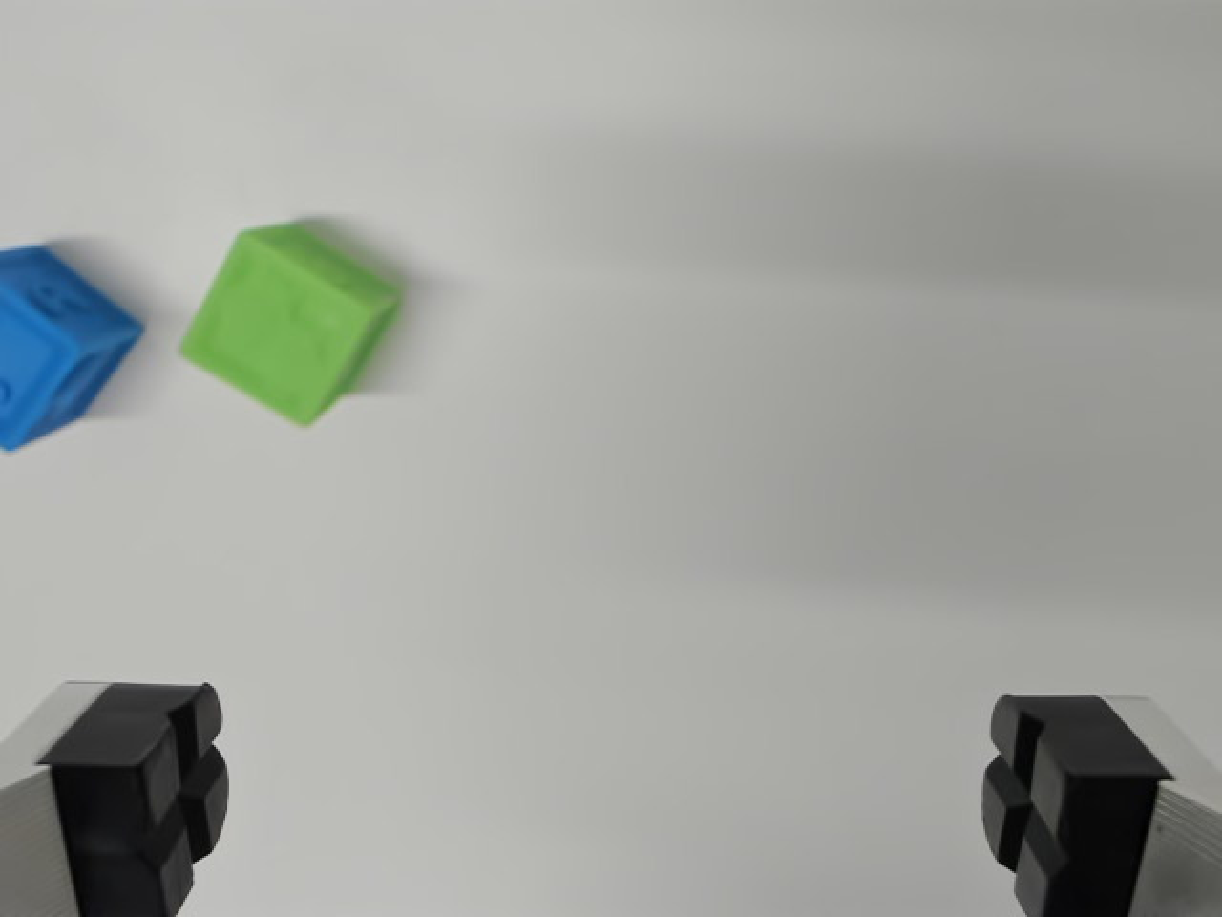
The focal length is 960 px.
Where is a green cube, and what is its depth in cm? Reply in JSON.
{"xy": [291, 323], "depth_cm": 36.5}
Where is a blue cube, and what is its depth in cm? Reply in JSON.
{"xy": [65, 339], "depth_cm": 36.9}
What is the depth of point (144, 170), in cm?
39.9
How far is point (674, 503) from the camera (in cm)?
43.9
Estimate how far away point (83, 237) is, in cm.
40.6
